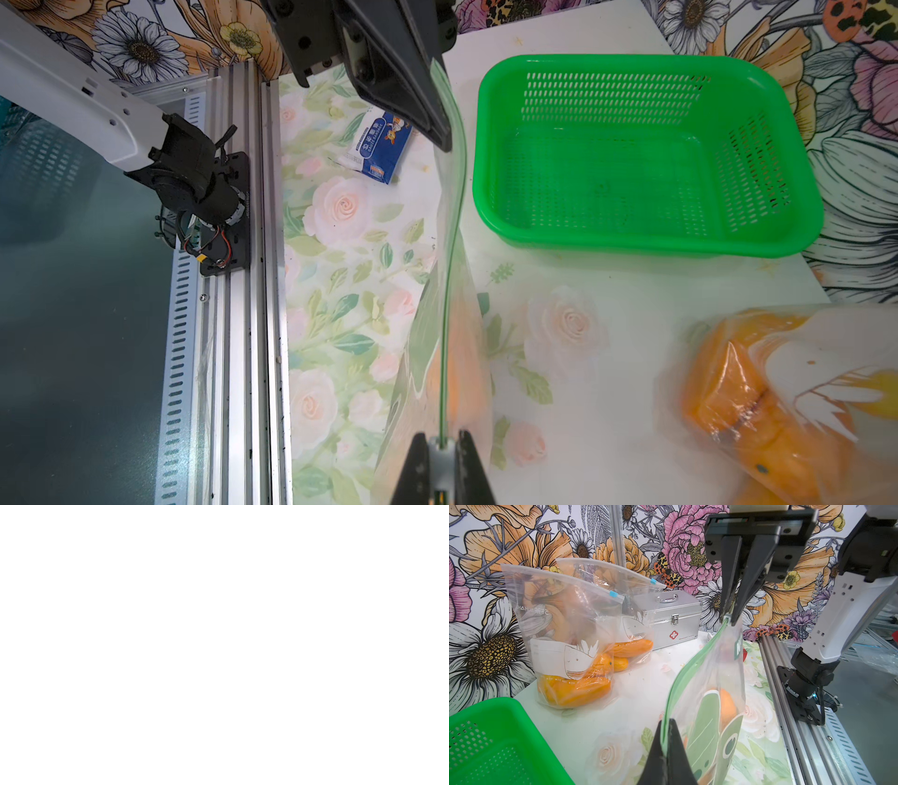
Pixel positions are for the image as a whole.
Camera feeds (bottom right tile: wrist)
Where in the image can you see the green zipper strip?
(691, 662)

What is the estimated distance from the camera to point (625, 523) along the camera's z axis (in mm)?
694

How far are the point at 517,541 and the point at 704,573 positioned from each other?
62.0 cm

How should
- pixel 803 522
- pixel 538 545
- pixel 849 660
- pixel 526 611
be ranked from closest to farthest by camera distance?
pixel 803 522 → pixel 526 611 → pixel 538 545 → pixel 849 660

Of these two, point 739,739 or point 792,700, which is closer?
point 739,739

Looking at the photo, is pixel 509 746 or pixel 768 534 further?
pixel 509 746

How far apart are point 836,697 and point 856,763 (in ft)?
0.613

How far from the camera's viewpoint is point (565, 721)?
394 millimetres

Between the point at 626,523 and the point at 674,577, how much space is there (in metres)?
0.297

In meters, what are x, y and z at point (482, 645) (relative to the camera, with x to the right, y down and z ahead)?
(-0.426, 0.012, 0.359)

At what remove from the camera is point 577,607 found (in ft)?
1.073

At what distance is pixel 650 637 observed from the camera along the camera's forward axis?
0.519 metres

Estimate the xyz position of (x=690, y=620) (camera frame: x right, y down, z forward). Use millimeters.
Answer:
(85, -77, 630)

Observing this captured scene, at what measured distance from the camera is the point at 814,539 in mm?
553

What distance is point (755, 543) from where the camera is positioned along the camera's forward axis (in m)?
0.155

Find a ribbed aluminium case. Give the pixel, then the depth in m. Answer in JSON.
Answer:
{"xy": [674, 614], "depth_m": 0.582}

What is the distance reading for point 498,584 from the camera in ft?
1.192

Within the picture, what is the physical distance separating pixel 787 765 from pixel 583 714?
48.8cm

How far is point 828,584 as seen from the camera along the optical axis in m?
0.599
